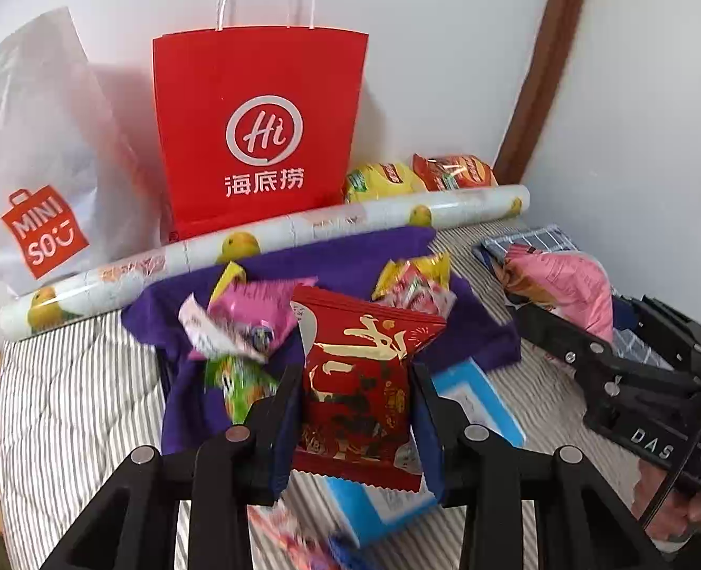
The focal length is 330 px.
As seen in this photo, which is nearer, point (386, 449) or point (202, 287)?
point (386, 449)

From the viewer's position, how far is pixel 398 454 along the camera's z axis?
0.324 ft

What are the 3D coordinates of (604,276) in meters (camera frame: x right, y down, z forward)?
(0.127, -0.005, 0.126)

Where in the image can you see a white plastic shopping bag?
(34, 161)

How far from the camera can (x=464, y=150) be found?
2.064 ft

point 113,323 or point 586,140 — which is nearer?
point 113,323

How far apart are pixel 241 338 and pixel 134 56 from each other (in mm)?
364

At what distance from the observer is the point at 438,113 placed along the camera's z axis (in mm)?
532

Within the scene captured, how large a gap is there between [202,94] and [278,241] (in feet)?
0.60

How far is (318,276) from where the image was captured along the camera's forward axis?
0.38 metres

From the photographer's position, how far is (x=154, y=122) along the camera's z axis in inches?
12.92

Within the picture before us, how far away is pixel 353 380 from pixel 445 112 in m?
0.59

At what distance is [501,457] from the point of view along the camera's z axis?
6.2 centimetres

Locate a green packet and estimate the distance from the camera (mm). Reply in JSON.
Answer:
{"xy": [234, 382], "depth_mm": 222}

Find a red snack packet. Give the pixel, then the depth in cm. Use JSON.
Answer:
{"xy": [361, 372], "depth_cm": 10.2}

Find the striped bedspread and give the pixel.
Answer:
(76, 398)

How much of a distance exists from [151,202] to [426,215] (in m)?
0.36

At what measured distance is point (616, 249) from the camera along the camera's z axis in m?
0.50

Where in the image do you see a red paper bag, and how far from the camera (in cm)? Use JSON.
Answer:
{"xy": [261, 129], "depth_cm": 30.9}

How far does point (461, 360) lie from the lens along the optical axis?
1.043 feet

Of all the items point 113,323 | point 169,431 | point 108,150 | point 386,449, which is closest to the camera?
point 386,449

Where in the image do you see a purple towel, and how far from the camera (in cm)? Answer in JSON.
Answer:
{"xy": [361, 272], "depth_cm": 39.3}

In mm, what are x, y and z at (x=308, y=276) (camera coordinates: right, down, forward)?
(-48, -10, 375)
